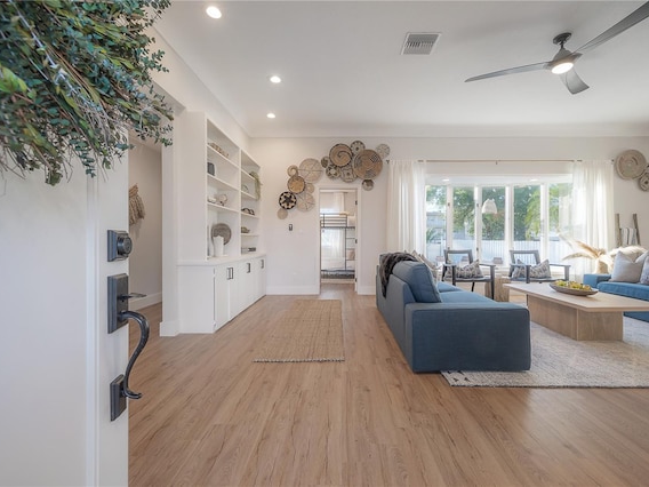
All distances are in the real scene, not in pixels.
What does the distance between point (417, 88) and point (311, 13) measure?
6.26 feet

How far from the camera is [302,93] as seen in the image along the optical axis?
417cm

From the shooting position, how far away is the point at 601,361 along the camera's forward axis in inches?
94.0

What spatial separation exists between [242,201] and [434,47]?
384 centimetres

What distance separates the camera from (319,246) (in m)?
5.69

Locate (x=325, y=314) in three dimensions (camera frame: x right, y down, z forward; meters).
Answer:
(0.02, 0.97, 3.98)

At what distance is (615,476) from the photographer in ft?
4.10

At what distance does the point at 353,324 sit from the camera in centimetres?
359

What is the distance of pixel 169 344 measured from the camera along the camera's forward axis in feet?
9.83

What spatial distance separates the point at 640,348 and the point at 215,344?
412cm

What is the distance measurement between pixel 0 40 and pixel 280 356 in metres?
2.55

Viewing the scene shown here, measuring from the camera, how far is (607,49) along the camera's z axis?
3.05 metres

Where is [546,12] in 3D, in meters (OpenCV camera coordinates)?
(2.03, -2.11, 2.56)

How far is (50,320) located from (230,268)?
3.15 meters

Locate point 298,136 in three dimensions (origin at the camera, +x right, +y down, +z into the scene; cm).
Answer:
(-47, -203, 558)

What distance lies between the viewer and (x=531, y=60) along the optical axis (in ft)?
10.7

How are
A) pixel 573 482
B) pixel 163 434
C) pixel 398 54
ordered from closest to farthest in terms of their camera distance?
pixel 573 482
pixel 163 434
pixel 398 54

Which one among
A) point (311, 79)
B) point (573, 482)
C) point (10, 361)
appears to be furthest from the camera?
point (311, 79)

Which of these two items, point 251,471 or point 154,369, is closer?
point 251,471

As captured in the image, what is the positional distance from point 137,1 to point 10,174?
41 cm

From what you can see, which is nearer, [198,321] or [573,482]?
[573,482]

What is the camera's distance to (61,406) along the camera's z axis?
2.15 feet

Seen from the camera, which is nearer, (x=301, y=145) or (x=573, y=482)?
(x=573, y=482)
